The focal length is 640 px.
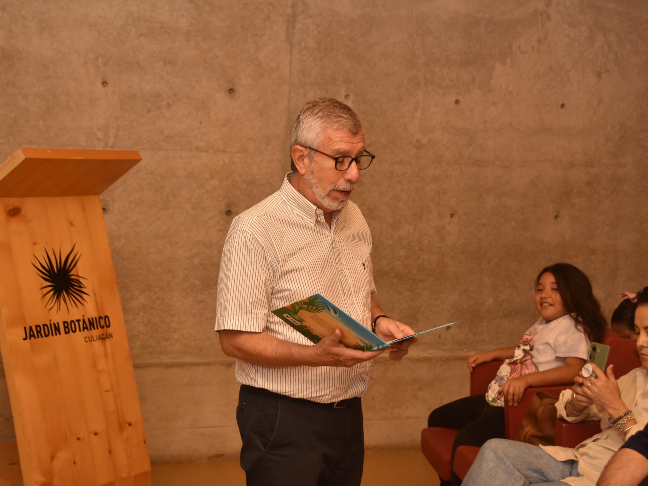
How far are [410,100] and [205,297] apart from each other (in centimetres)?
172

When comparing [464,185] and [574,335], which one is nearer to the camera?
[574,335]

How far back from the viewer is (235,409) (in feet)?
12.8

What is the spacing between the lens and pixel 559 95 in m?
4.07

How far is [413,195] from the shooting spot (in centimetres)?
397

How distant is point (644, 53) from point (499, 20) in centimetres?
103

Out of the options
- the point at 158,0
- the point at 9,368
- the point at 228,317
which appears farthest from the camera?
the point at 158,0

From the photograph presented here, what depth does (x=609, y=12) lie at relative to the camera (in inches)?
159

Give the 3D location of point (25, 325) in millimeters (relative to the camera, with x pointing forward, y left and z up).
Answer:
(2352, 1095, -301)

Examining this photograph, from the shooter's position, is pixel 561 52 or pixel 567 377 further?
pixel 561 52

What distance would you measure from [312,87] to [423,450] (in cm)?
211

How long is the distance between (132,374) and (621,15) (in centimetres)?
364

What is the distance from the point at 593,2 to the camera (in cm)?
403

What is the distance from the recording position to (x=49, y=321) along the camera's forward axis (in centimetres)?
242

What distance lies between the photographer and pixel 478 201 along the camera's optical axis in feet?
13.3

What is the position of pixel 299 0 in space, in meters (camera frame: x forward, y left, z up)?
(3.68, 0.14, 1.40)

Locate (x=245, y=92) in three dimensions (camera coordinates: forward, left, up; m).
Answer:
(3.68, 0.45, 0.87)

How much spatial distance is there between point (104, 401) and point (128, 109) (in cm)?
172

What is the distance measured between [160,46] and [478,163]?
2.03m

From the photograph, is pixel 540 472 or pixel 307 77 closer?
pixel 540 472

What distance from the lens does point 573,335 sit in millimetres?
3057

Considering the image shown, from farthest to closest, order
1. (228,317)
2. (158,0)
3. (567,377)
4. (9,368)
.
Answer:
(158,0) > (567,377) > (9,368) > (228,317)

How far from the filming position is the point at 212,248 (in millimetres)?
3761
